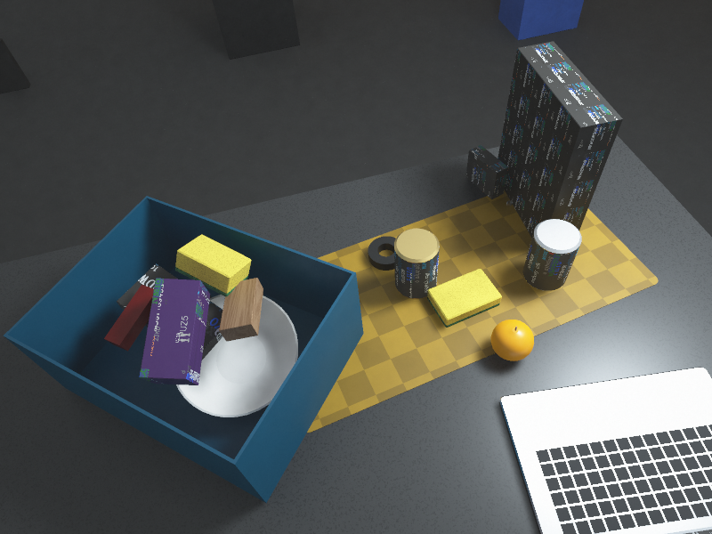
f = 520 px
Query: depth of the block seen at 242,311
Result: It's 30 inches away.
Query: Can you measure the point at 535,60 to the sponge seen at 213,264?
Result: 24 inches or so.
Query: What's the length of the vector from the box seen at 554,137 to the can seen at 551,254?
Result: Best guess: 7 inches.
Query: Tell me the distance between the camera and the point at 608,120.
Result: It's roughly 29 inches from the lens.
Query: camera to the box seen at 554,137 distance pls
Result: Roughly 32 inches from the viewpoint.
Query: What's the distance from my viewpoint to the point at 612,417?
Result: I'd estimate 30 inches.
